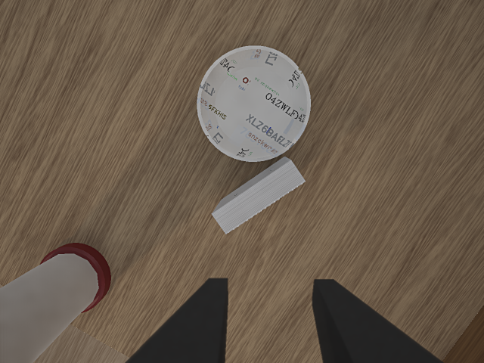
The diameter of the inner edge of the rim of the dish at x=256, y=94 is 5 inches.
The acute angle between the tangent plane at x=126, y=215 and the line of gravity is 90 deg.
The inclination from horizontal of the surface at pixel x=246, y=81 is 0 deg.
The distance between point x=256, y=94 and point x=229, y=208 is 6 inches.
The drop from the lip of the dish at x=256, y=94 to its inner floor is 1 inch.
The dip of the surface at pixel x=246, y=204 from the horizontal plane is 0 deg.
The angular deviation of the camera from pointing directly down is 8 deg.
